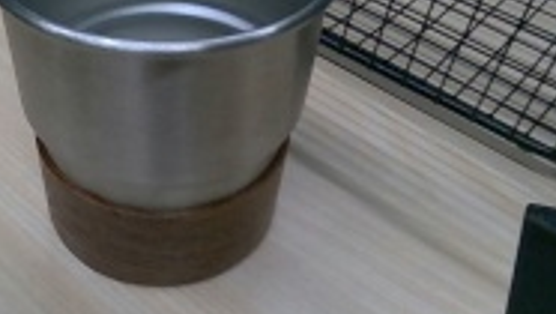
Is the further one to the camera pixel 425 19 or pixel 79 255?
pixel 425 19

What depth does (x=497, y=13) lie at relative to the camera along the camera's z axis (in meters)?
0.283

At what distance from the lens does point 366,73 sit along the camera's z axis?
0.251m

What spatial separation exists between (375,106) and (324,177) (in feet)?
0.135

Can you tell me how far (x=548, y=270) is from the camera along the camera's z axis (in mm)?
89

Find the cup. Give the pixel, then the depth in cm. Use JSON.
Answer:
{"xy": [162, 49], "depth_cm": 11.4}

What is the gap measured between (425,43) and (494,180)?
0.227 ft

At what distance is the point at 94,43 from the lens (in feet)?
0.369

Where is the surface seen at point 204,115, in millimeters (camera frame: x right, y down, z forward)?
(-15, -8, 129)

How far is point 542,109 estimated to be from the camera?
0.813ft

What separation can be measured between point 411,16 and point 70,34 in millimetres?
186

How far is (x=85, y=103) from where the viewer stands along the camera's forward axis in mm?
126

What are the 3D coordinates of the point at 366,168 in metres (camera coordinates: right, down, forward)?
(0.027, 0.004, 0.217)

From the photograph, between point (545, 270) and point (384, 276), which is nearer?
point (545, 270)

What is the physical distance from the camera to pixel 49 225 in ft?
0.603

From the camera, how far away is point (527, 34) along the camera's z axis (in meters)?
0.278

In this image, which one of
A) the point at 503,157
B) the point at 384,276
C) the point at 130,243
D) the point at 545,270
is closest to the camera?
the point at 545,270

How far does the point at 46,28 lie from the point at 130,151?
0.033 metres
